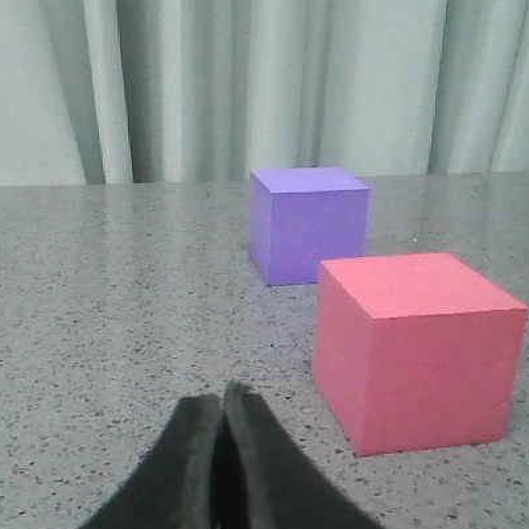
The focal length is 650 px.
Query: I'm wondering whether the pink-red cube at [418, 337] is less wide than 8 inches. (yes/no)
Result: Yes
